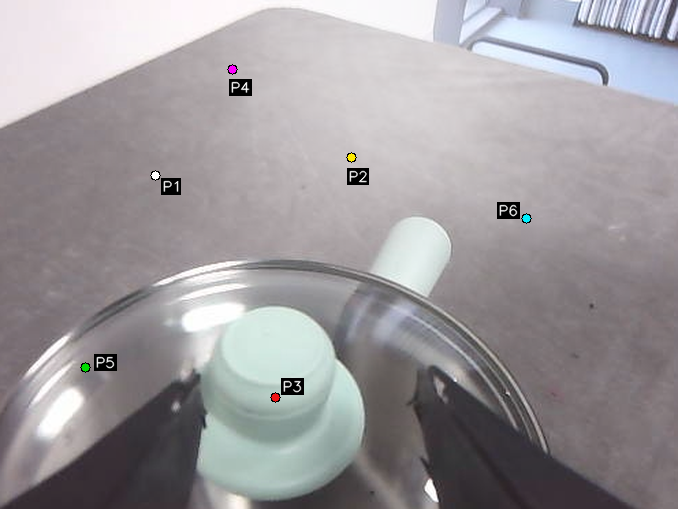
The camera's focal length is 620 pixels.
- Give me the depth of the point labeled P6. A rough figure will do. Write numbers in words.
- five hundred sixteen millimetres
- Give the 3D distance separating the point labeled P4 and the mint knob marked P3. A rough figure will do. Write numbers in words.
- six hundred seventeen millimetres
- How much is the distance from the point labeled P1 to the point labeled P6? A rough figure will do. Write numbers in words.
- three hundred sixteen millimetres
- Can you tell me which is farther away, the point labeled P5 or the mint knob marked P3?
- the point labeled P5
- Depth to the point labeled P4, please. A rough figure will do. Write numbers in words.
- seven hundred three millimetres
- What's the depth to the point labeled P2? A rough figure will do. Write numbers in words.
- five hundred seventy-three millimetres
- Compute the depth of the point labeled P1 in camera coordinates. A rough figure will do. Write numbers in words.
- five hundred thirty-two millimetres
